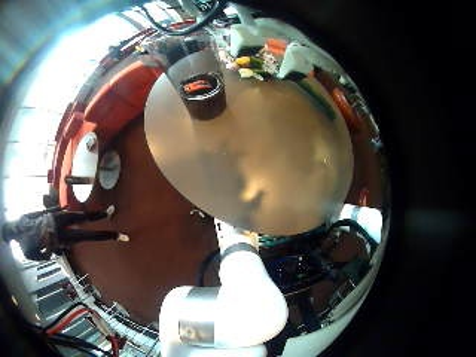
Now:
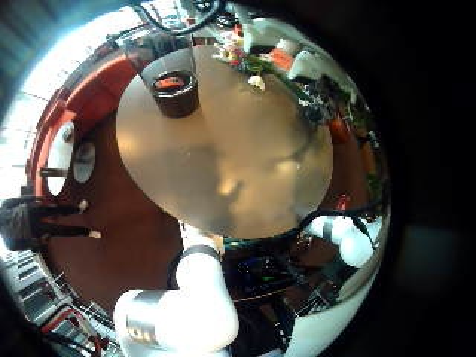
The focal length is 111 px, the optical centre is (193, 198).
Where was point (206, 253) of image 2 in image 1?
[248, 250]
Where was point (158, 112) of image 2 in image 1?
[187, 115]
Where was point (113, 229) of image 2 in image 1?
[141, 232]
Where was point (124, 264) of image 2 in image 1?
[150, 265]
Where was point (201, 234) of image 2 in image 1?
[237, 233]
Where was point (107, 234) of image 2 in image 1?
[135, 237]
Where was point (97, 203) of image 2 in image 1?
[124, 208]
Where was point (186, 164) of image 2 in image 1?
[221, 164]
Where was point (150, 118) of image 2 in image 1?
[180, 122]
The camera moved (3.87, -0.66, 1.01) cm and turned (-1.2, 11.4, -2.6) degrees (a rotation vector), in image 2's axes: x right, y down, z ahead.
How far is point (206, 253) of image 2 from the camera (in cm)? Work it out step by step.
Same point in image 1: (248, 250)
Lens distortion: too large to triangulate
Estimated depth ~ 21.6 cm
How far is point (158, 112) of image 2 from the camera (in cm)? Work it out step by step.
Same point in image 1: (187, 115)
Lens distortion: too large to triangulate
Estimated depth ~ 27.8 cm
